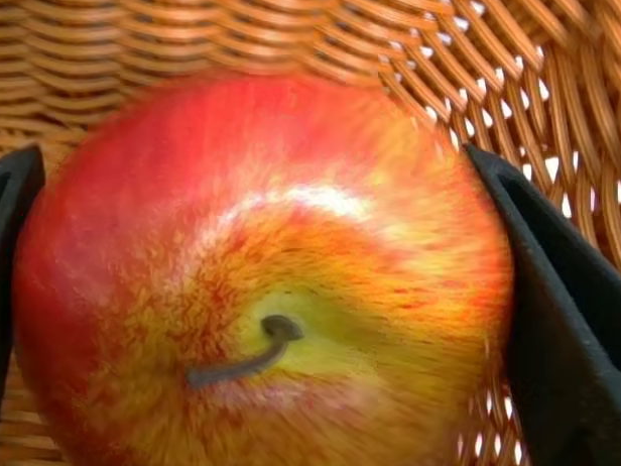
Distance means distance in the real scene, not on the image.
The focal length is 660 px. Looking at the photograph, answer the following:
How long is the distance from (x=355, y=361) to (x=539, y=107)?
8.8cm

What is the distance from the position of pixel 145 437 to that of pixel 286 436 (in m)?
0.018

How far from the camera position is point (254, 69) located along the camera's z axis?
170 mm

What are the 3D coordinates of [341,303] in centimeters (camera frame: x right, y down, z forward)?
(0.3, 0.9, 8.6)

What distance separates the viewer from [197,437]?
85 mm

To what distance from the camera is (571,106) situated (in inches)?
5.72

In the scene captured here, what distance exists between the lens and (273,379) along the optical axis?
8.6 centimetres

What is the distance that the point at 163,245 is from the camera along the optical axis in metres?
0.079

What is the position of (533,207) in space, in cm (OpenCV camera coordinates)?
(3.3, -0.4, 10.7)

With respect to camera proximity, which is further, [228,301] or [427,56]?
[427,56]

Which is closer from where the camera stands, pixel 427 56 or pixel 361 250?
pixel 361 250

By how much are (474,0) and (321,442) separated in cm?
11.0

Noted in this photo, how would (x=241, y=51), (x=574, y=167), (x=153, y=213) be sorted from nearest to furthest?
(x=153, y=213)
(x=574, y=167)
(x=241, y=51)

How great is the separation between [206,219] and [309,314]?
1.9 cm

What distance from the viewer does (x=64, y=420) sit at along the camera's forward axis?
8.6 cm

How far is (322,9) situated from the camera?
156 millimetres

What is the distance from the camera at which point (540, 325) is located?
94mm

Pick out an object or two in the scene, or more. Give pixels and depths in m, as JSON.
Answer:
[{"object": "red apple", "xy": [260, 303], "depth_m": 0.084}]
